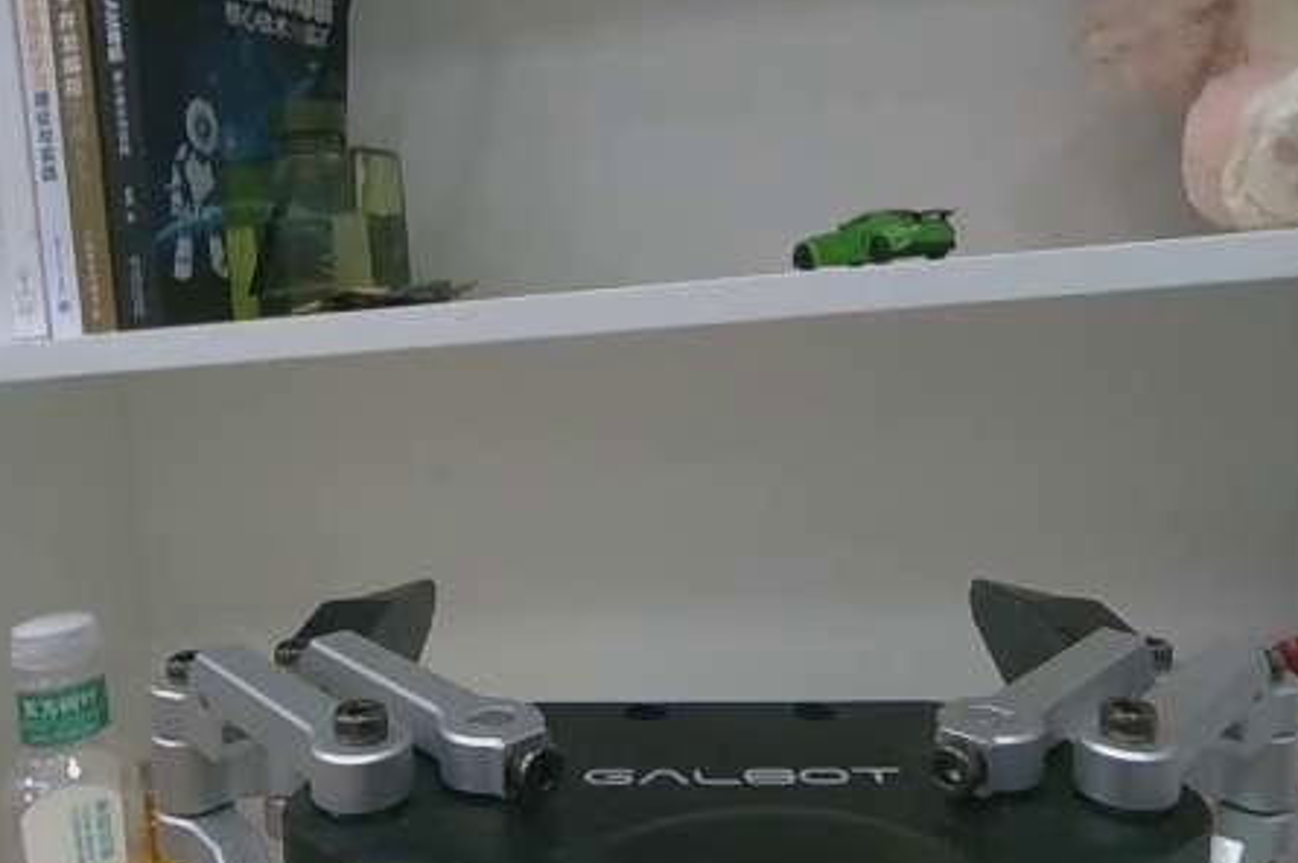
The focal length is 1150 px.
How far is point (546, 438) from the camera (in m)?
0.733
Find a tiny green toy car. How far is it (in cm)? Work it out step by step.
Position in the image: (891, 234)
Opposite edges: (801, 244), (955, 230)
Size in pixels = √((955 - 801)² + (244 - 230)²) = 155 px
Real size ≈ 7.3 cm
Depth = focal length · real size / size in pixels = 1150 · 7.3 / 155 = 54.2 cm
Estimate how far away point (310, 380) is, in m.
0.763
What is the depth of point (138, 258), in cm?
57.4
